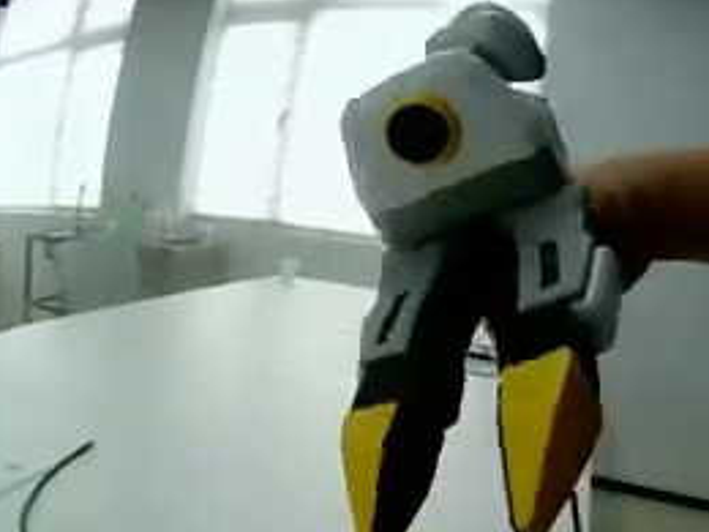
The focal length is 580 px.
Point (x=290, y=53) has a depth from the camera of 2.9 m.
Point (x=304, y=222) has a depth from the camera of 2.9 m.
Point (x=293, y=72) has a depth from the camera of 2.9 m.
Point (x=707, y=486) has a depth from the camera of 2.1 m.
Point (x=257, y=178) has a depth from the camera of 3.0 m.
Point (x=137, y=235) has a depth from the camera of 3.1 m.
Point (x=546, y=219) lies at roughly 0.2 m from the camera.
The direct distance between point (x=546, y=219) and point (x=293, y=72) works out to 2.9 m.
